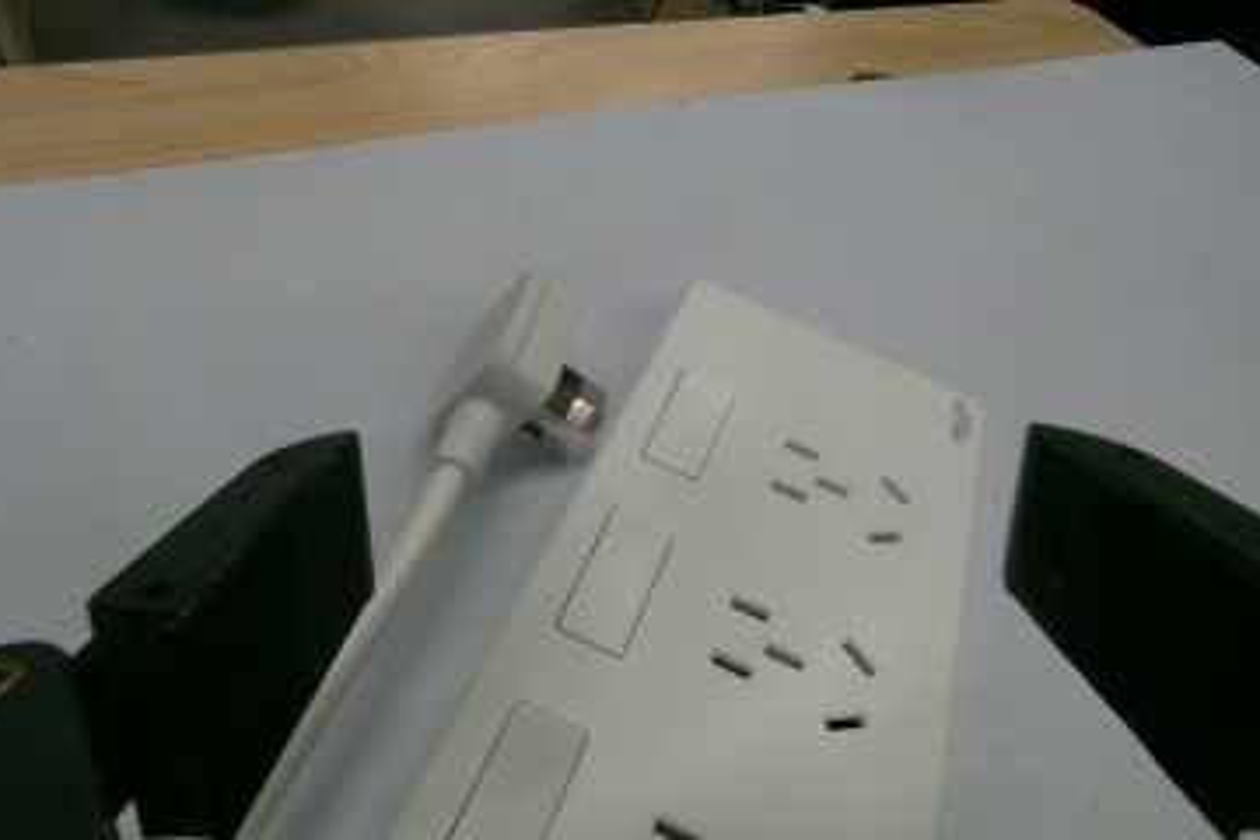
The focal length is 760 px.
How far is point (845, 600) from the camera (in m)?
0.157
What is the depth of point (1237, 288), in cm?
30.3
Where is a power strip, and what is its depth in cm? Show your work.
Location: (778, 593)
Edges: (548, 552), (943, 749)
Apparent size = sqrt((943 - 548)^2 + (749 - 552)^2) = 441 px
Physical size ≈ 8.3 cm
Depth = focal length * physical size / apparent size = 760 * 8.3 / 441 = 14.3 cm
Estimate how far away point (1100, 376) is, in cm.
25.4
